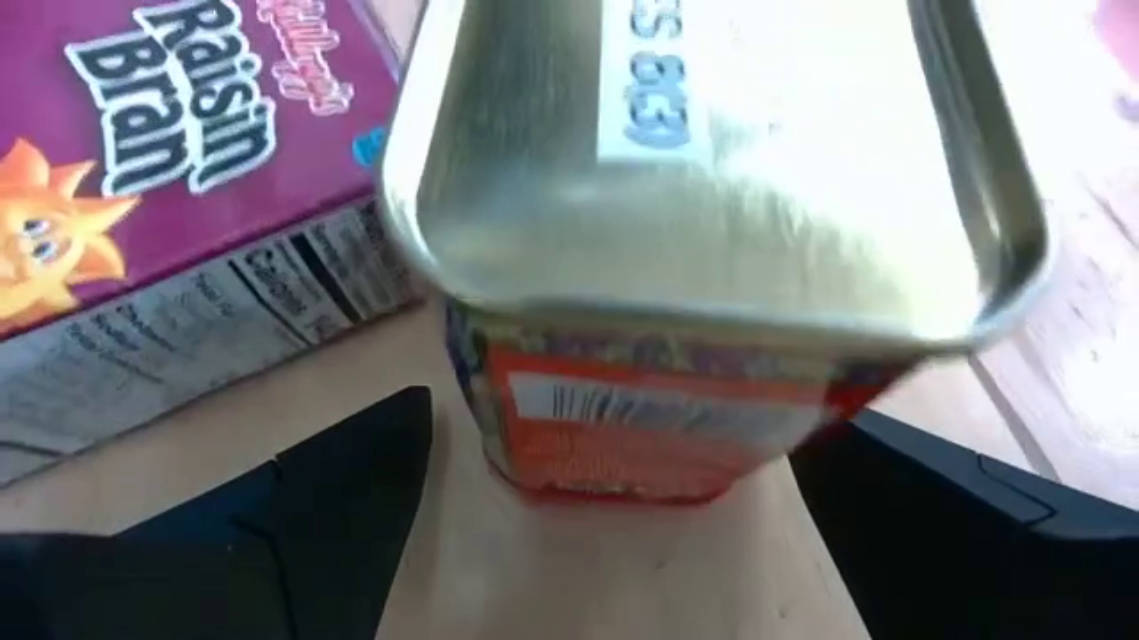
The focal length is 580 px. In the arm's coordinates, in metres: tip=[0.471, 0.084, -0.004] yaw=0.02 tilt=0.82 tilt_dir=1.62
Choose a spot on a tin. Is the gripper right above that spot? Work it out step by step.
Tin: pixel (714, 232)
Going straight down, the gripper lands at: (621, 414)
Offset right in the picture ≈ 0.004 m
Offset up in the picture ≈ -0.006 m, after correcting for the viewing angle (in raw pixels, the point is above the landing spot)
Picture right, in the arm's axes = (cos(yaw), sin(yaw)) = (cos(0.02), sin(0.02)) = (1.000, 0.020)
Picture up, in the arm's axes = (-sin(yaw), cos(yaw)) = (-0.020, 1.000)
Move = offset right · picture right + offset up · picture up = 0.004 · (1.000, 0.020) + (-0.006) · (-0.020, 1.000) = (0.004, -0.006) m
New position = tip + move = (0.471, 0.084) + (0.004, -0.006) = (0.475, 0.078) m
Distance to move = √(0.004² + (-0.006)²) = 0.007 m
Lined up (within 0.02 m)? 0.007 < 0.02, so yes
